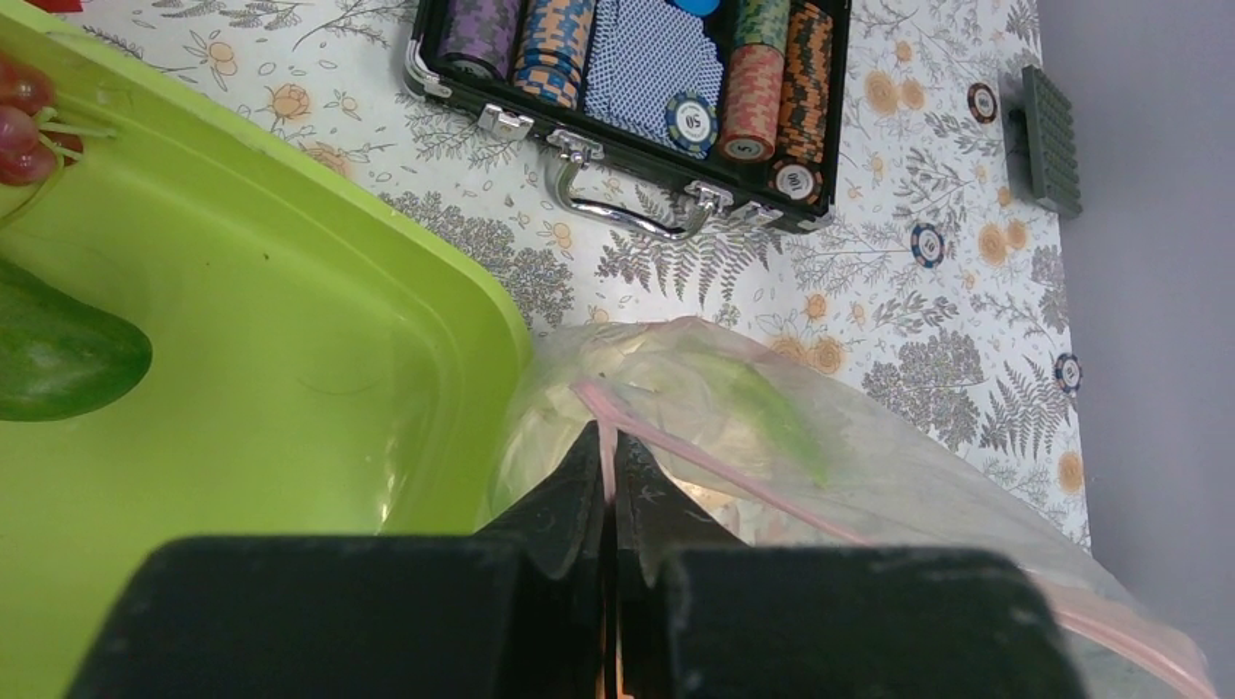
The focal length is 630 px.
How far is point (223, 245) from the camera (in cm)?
31.3
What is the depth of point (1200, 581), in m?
0.579
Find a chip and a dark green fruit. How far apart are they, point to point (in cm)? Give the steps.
Chip: at (692, 124), depth ≈ 41.2 cm
Dark green fruit: at (75, 353), depth ≈ 25.2 cm
Gap across the image ≈ 30.9 cm
Depth gap = 41.2 − 25.2 = 16.0 cm
Straight-line distance = √(gap across the image² + depth gap²) = √(30.9² + 16.0²) = 34.8 cm
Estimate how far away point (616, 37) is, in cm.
39.4
